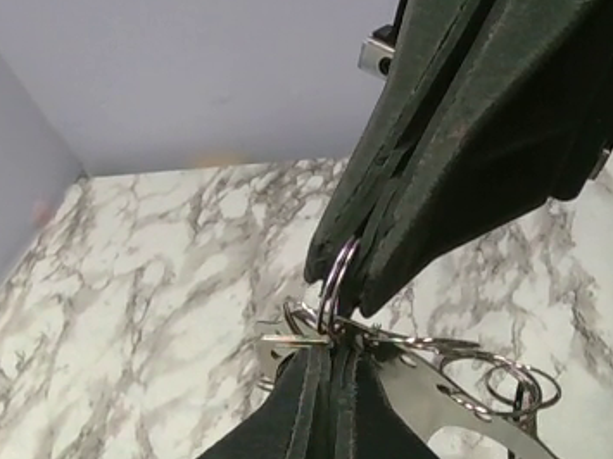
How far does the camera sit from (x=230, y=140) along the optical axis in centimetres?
88.8

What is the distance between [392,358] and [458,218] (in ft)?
0.130

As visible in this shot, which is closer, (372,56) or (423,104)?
(423,104)

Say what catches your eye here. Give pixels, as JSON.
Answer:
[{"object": "keyring", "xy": [335, 273]}]

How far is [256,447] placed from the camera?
0.293ft

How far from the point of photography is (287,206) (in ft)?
2.538

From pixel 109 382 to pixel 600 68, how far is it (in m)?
0.598

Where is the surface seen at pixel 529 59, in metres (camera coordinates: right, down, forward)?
(0.045, -0.034, 0.136)

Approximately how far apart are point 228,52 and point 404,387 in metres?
0.701

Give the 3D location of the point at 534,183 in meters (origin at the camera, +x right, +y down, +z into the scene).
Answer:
(0.061, -0.012, 0.178)

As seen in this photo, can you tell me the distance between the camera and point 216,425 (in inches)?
23.02

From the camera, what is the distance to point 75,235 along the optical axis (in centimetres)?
86.9

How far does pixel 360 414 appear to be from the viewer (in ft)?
0.330

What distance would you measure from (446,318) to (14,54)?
63.1 centimetres

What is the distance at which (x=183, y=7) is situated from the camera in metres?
0.771

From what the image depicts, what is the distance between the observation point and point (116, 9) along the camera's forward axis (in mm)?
795

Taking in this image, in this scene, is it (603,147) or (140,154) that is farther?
(140,154)

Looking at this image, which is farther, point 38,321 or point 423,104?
point 38,321
